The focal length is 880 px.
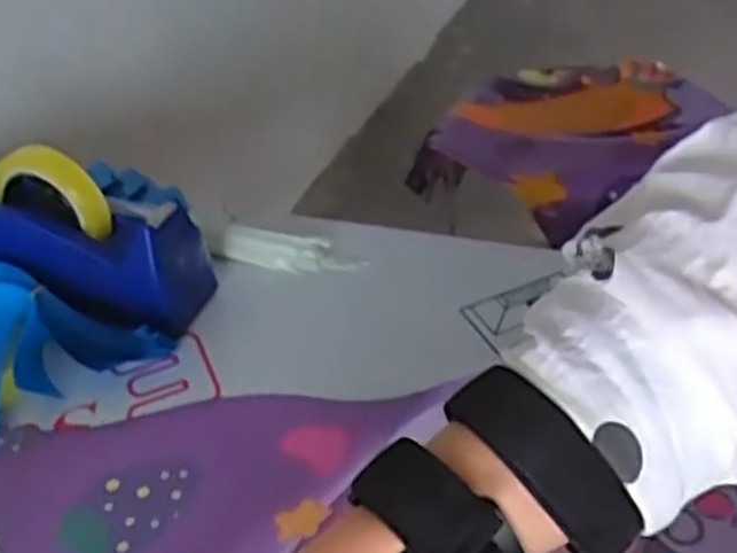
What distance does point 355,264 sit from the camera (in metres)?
0.769

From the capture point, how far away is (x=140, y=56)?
163.2 centimetres

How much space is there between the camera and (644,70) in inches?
44.24

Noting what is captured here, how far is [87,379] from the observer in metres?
0.665

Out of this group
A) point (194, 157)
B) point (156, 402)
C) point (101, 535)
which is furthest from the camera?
point (194, 157)

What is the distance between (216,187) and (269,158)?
0.446ft

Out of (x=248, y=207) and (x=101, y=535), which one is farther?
(x=248, y=207)

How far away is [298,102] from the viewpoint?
160.1cm

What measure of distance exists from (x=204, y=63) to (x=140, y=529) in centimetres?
118.8

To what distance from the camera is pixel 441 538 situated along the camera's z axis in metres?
0.241

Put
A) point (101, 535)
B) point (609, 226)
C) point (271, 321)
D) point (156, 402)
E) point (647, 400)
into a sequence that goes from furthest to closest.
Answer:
point (271, 321)
point (156, 402)
point (101, 535)
point (609, 226)
point (647, 400)

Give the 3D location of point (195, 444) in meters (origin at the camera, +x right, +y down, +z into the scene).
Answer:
(-0.117, 0.114, 0.601)

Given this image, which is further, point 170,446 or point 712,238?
point 170,446

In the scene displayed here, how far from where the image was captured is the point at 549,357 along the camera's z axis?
0.269 meters

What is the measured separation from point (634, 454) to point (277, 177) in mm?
1506

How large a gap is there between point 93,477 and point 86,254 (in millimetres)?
183

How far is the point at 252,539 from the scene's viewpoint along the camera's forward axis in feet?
1.754

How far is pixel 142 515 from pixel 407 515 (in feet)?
1.166

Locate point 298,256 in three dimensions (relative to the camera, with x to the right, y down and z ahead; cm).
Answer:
(-6.1, -1.7, 77.1)

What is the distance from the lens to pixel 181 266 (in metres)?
0.690

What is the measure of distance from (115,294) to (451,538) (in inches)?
20.01

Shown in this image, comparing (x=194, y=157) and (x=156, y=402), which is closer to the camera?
(x=156, y=402)

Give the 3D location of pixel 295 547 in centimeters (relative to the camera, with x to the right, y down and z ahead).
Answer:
(-4.3, 15.9, 51.7)
